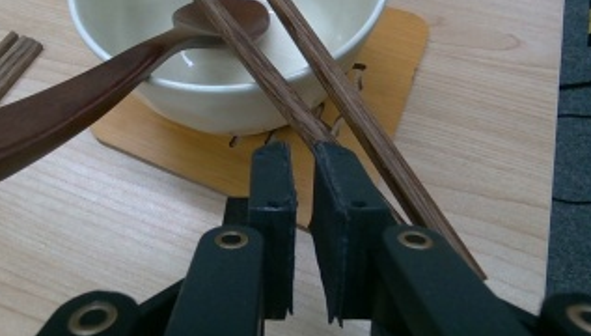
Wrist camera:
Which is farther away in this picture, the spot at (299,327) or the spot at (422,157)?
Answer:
spot at (422,157)
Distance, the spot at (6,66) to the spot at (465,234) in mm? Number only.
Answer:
243
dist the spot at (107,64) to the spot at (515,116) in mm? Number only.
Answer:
187
